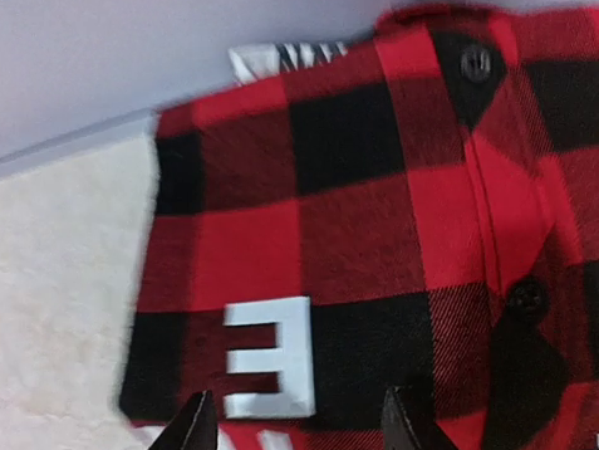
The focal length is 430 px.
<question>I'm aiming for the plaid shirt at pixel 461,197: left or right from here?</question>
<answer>right</answer>
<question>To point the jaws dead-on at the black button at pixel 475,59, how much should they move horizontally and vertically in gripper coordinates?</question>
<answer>6.2 centimeters right, 7.2 centimeters up</answer>
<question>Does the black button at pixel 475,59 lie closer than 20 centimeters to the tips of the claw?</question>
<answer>yep</answer>
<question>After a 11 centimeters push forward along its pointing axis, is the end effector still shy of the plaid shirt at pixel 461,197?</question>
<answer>nope</answer>
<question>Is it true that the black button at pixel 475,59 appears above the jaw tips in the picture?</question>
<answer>yep</answer>
